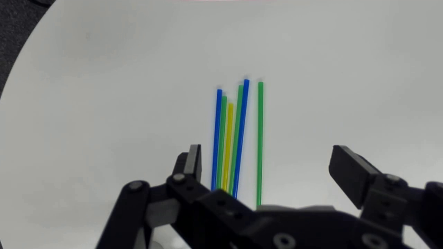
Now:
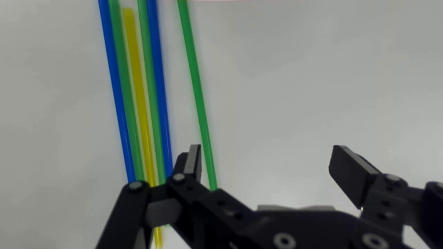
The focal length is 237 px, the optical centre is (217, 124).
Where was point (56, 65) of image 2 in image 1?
[185, 125]
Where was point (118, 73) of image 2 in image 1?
[218, 133]
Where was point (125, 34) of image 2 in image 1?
[226, 114]
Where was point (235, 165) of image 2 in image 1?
[273, 187]
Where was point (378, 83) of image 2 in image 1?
[357, 152]
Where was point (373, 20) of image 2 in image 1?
[357, 122]
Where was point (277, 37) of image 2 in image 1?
[307, 124]
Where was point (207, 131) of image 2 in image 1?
[261, 167]
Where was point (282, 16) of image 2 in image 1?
[311, 115]
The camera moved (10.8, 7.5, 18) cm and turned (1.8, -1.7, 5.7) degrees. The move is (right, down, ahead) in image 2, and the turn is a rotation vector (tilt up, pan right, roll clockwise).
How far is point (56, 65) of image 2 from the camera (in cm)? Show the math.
Same point in image 1: (185, 125)
Lens distortion: small
Without the rotation = (185, 125) rotated by (-1.8, 1.7, -5.7) degrees = (193, 135)
Parallax in x = 193 − 56 = 137 px
Pixels from centre = 193 − 217 = -24 px
Depth = (focal length × move right − pixels from centre × move ahead) / parallax = (237 × 10.8 − (-24) × 18) / 137 = (2559.6 − (-432)) / 137 = 2991.6 / 137 = 21.8 cm
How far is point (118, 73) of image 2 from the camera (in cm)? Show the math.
Same point in image 1: (218, 133)
Lens distortion: small
Without the rotation = (218, 133) rotated by (-1.8, 1.7, -5.7) degrees = (226, 140)
Parallax in x = 226 − 118 = 108 px
Pixels from centre = 226 − 217 = 9 px
Depth = (focal length × move right − pixels from centre × move ahead) / parallax = (237 × 10.8 − 9 × 18) / 108 = (2559.6 − 162) / 108 = 2397.6 / 108 = 22.2 cm
